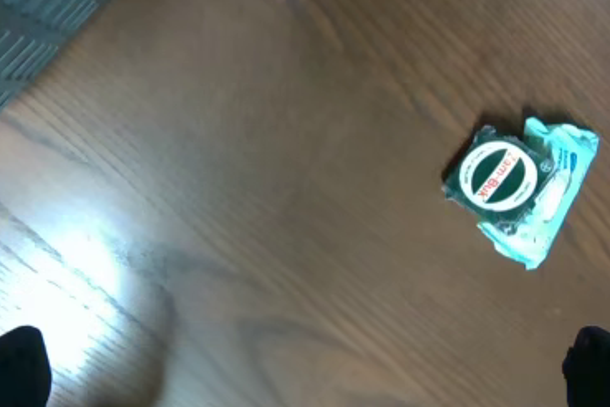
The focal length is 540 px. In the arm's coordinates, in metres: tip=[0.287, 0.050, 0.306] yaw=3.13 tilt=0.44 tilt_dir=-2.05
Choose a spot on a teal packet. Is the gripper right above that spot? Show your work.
Teal packet: pixel (514, 179)
Going straight down, the gripper lands at: (214, 186)
Offset right in the picture ≈ 0.225 m
Offset up in the picture ≈ 0.008 m
Picture right, in the arm's axes = (cos(yaw), sin(yaw)) = (cos(3.13), sin(3.13)) = (-1.000, 0.012)
Picture up, in the arm's axes = (-sin(yaw), cos(yaw)) = (-0.012, -1.000)
Move = offset right · picture right + offset up · picture up = 0.225 · (-1.000, 0.012) + 0.008 · (-0.012, -1.000) = (-0.225, -0.005) m
Goal = tip + move = (0.287, 0.050) + (-0.225, -0.005) = (0.062, 0.045) m
Length of the move = √((-0.225)² + (-0.005)²) = 0.225 m
Lined up (within 0.02 m)? 0.225 ≥ 0.02, so no
